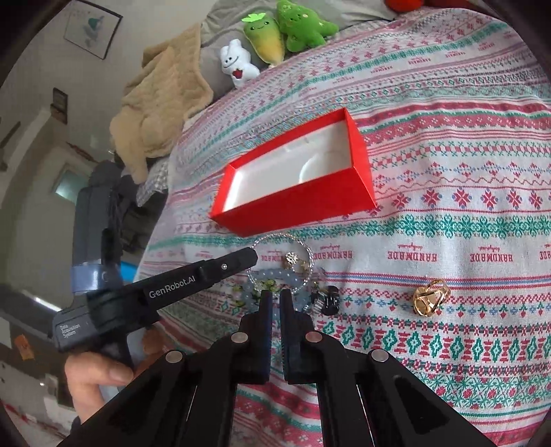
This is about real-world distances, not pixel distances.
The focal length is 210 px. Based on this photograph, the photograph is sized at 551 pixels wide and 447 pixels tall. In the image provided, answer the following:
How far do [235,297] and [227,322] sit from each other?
0.105 ft

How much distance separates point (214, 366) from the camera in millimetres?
61

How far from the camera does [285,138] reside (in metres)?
0.223

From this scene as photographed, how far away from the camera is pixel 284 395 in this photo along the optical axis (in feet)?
0.459

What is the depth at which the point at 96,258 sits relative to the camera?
88mm

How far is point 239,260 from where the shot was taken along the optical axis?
0.564ft

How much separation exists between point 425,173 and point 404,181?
22 millimetres

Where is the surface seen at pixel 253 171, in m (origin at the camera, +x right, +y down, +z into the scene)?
(-0.029, -0.089, 0.255)

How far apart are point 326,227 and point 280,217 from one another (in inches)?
1.88

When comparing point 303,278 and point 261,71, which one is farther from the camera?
point 261,71

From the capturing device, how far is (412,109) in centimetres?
16.5

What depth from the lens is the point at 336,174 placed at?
0.479ft

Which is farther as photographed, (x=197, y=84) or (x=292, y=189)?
(x=197, y=84)

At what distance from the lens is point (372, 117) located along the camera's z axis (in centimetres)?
20.3

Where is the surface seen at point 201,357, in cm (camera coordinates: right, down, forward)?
(-2.8, 4.3, 6.8)

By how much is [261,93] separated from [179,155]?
16.43 inches

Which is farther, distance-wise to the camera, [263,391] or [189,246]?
[189,246]

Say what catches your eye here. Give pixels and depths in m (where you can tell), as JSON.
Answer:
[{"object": "beige blanket", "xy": [162, 103], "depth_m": 0.746}, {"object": "sparkly silver bracelet", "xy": [309, 251]}, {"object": "black clip", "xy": [329, 299], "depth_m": 0.164}, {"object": "red box", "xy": [303, 195], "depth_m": 0.177}, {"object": "gold ring", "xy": [428, 299]}, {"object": "pale blue bead bracelet", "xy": [275, 275]}]
